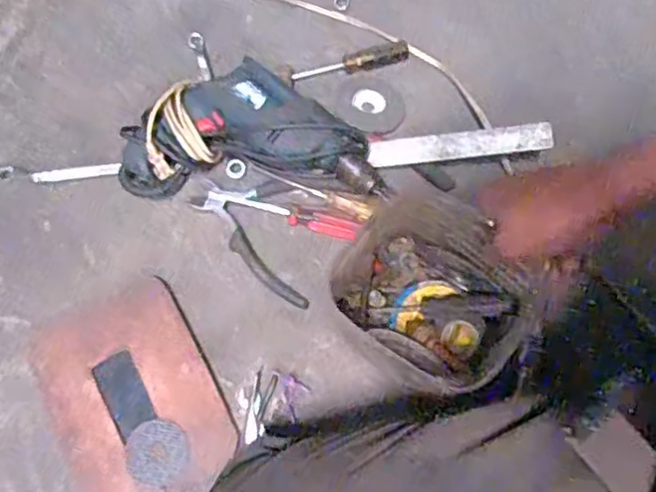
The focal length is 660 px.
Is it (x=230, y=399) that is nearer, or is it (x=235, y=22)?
(x=230, y=399)

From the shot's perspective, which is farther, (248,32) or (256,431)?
(248,32)

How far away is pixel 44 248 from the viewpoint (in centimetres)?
72.0

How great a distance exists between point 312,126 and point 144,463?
0.377 metres

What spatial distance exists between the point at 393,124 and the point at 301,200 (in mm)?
135

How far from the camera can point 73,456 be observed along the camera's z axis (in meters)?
0.653

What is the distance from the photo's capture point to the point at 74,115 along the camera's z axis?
0.750 metres

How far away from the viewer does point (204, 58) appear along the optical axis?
764mm

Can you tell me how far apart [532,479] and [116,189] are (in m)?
0.523

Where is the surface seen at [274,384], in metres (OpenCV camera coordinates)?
(-0.054, 0.142, 0.677)

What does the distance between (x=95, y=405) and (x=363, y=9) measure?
544 mm

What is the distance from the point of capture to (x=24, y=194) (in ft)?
2.399

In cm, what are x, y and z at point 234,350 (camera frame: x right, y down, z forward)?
(-9.7, 10.8, 68.7)

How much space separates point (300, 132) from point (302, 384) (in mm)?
258

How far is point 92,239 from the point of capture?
2.361 feet

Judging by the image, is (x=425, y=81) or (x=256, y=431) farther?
(x=425, y=81)

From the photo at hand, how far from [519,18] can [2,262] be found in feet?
2.159

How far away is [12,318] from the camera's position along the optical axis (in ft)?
2.308

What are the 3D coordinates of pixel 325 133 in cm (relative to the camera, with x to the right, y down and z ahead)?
(-0.3, -11.6, 68.7)

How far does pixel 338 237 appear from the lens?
704mm

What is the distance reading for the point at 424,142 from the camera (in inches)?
27.75
